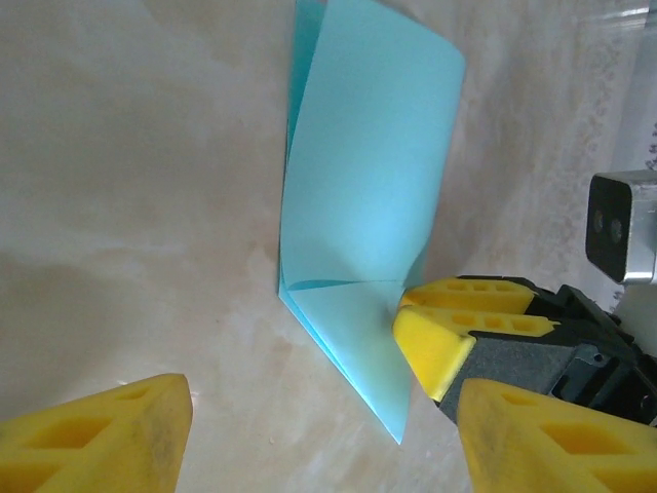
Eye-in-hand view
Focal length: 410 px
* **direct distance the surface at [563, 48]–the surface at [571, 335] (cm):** 28
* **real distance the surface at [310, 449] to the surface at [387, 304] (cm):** 7
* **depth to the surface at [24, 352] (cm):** 9
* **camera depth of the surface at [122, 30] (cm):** 9
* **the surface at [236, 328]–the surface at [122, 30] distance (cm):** 9
